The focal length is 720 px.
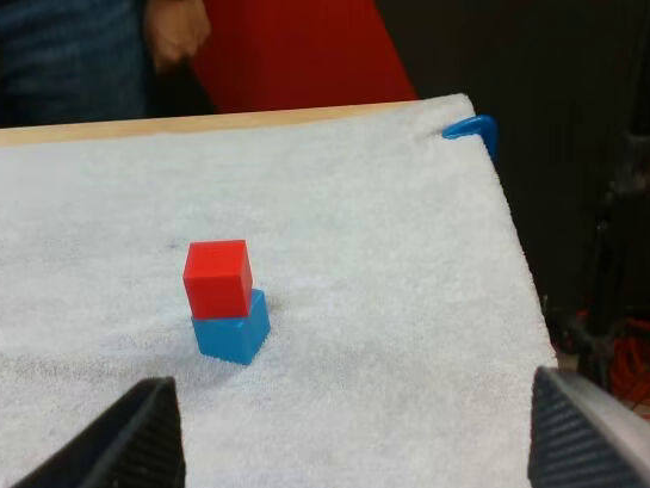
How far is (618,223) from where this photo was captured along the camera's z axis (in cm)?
89.6

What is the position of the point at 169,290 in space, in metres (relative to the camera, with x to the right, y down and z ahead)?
(-0.125, 0.038, 0.585)

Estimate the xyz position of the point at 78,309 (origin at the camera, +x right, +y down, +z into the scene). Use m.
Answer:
(-0.195, 0.052, 0.573)

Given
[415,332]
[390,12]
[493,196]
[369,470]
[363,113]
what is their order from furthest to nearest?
[390,12] > [363,113] > [493,196] > [415,332] > [369,470]

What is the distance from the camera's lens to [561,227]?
3.946 feet

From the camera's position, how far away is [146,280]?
0.596 meters

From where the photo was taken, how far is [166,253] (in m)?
0.622

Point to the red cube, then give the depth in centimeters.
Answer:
(218, 277), 48.3 centimeters

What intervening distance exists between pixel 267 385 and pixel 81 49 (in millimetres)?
497

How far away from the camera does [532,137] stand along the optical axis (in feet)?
3.574

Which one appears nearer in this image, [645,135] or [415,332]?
[415,332]

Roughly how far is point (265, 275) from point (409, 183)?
176 millimetres

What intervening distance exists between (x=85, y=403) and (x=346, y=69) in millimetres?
647

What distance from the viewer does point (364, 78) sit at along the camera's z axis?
1.016 meters

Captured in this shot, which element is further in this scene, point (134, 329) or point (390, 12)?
point (390, 12)

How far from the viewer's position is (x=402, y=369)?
0.508m

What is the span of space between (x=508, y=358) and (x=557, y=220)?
735 millimetres

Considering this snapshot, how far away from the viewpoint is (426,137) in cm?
73.9
